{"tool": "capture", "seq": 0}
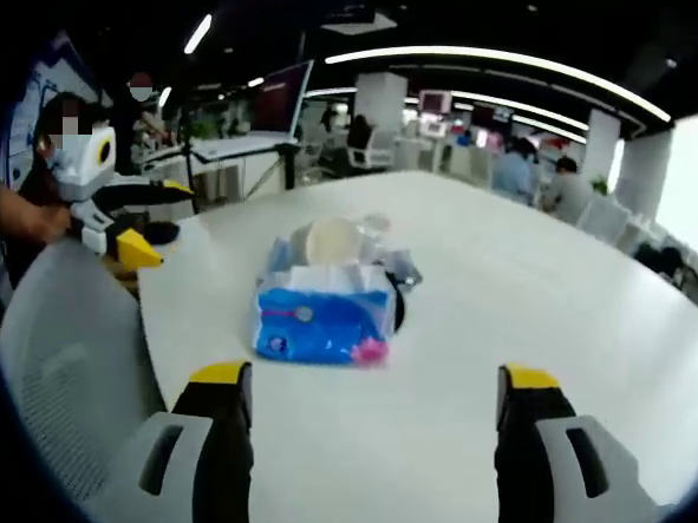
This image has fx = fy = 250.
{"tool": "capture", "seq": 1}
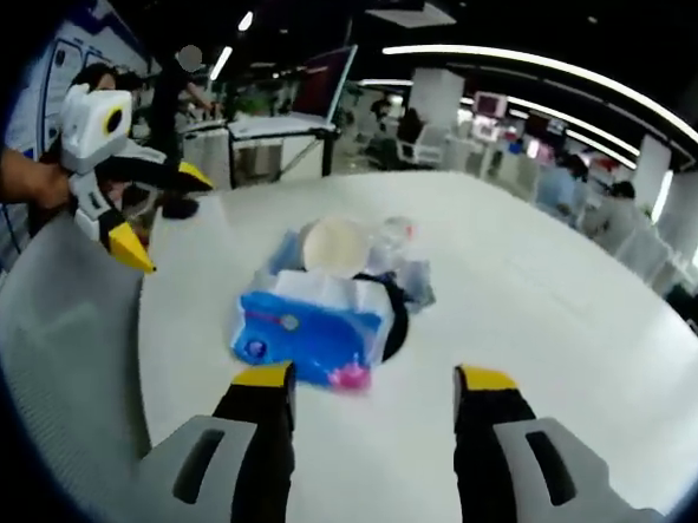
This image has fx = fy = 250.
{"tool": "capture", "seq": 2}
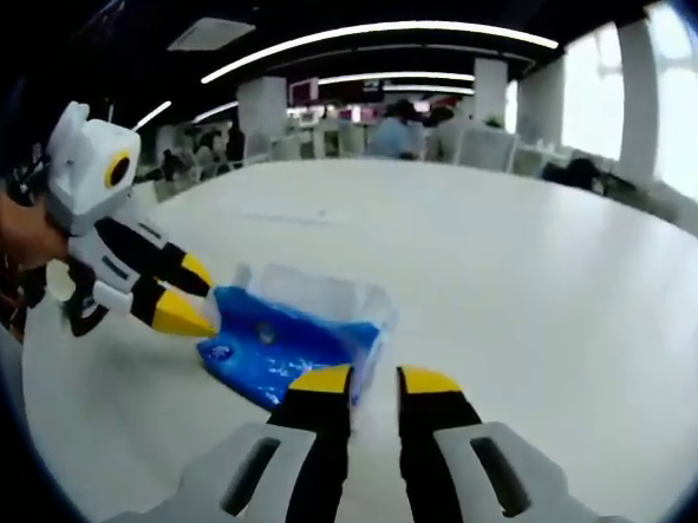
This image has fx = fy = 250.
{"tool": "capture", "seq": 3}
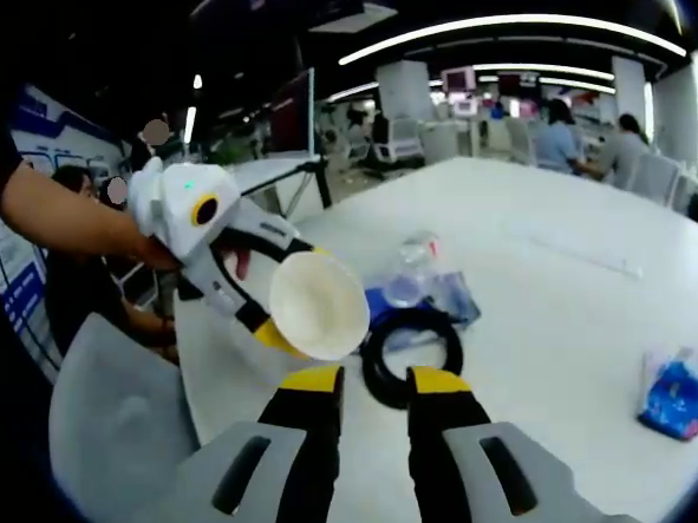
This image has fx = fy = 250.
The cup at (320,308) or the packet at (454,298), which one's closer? the cup
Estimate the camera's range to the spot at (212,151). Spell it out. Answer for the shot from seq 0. fifty-four centimetres
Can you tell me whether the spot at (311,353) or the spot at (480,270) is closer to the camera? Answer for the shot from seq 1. the spot at (311,353)
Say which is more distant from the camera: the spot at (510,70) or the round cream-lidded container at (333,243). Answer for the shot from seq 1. the spot at (510,70)
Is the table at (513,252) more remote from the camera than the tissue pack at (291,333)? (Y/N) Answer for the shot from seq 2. Y
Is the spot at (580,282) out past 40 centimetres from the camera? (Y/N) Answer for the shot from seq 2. N
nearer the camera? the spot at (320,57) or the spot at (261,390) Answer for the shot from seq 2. the spot at (261,390)
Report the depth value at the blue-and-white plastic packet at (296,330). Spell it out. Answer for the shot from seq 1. twenty-two centimetres
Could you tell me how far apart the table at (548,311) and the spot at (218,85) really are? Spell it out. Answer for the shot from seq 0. six hundred eighteen centimetres
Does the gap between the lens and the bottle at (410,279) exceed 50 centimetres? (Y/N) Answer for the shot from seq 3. N
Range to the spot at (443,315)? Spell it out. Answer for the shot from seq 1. twenty-nine centimetres
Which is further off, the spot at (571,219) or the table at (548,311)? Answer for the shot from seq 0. the spot at (571,219)
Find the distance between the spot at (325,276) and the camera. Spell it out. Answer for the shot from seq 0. twenty-five centimetres
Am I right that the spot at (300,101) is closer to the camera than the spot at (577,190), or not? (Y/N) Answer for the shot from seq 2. N
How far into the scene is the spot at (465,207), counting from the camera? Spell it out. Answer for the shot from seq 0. sixty-nine centimetres
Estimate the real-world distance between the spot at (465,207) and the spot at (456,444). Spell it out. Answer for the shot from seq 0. sixty-eight centimetres
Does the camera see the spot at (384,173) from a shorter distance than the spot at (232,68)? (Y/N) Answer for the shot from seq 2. Y
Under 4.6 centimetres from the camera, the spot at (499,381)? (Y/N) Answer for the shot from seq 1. N
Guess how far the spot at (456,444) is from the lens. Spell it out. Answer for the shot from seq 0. fifteen centimetres
